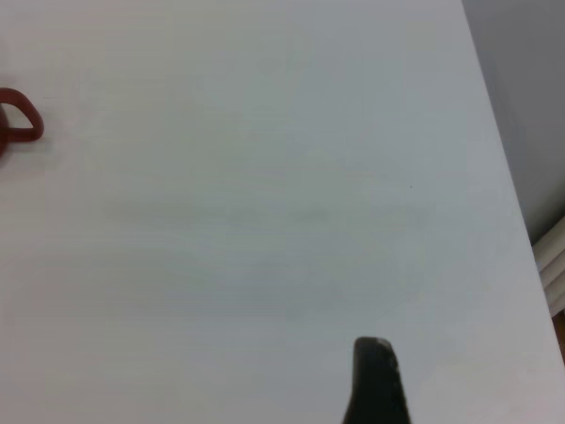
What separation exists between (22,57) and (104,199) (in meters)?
0.206

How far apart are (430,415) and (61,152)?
1.348 feet

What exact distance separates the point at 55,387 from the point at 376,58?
481mm

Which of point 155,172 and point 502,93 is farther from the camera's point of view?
point 502,93

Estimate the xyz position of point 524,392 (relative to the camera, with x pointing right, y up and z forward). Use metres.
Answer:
(0.200, -0.150, 0.477)

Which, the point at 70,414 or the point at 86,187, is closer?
the point at 70,414

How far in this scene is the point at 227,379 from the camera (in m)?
0.459

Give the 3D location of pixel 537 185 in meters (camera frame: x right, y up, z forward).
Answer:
(0.561, 0.058, 1.274)

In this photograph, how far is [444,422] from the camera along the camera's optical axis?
0.458 meters

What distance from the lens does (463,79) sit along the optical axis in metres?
0.666

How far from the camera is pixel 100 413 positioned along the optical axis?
43.6 cm

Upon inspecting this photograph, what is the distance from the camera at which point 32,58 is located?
0.619 metres

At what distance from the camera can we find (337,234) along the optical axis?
1.773 ft

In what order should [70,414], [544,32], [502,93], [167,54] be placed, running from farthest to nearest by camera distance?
[502,93]
[544,32]
[167,54]
[70,414]

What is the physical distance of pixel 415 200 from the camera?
569 mm

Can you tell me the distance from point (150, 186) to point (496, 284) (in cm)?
33.6

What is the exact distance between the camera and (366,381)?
10.4 centimetres

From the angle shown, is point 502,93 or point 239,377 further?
point 502,93

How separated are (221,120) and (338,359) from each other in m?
0.275

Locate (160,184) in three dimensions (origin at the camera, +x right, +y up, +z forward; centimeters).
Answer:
(-11.8, 2.6, 55.1)

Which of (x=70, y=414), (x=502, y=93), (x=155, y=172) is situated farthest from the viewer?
(x=502, y=93)

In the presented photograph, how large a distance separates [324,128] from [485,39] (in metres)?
0.431

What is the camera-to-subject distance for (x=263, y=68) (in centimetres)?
64.6
